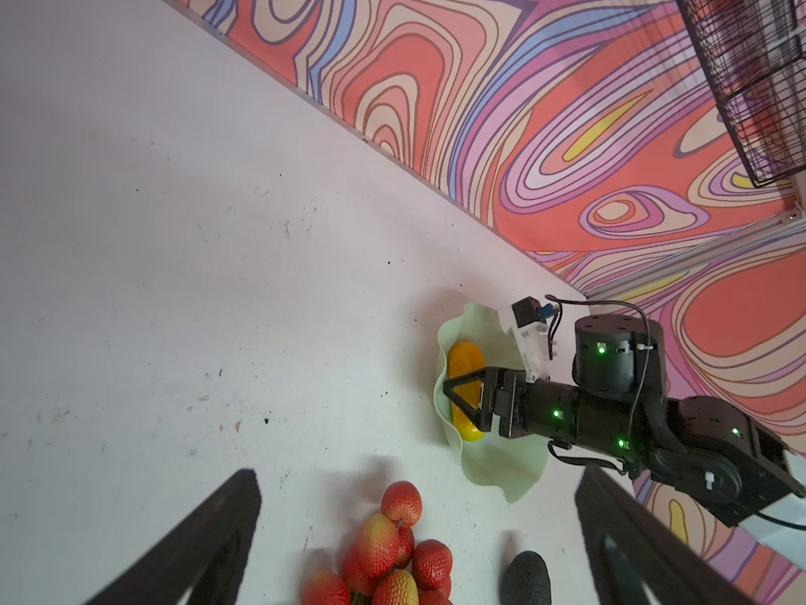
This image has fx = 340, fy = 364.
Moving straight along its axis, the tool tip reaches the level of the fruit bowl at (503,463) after 23.5 cm.
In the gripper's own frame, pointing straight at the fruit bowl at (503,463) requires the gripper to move down.
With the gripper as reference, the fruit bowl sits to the right.
